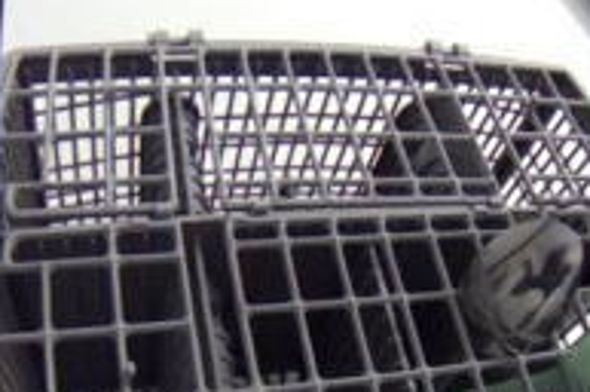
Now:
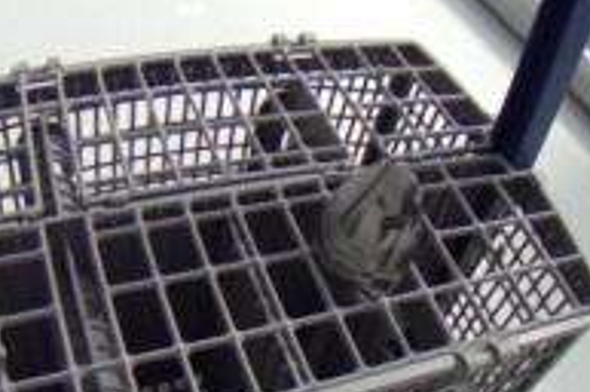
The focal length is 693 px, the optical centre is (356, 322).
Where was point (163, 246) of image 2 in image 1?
[305, 267]
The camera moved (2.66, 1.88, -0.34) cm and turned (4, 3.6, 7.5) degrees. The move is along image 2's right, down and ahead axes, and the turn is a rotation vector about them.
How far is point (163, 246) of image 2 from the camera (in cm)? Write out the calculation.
Same point in image 1: (305, 267)
Lens distortion: too large to triangulate
Depth by eye ≈ 19.0 cm
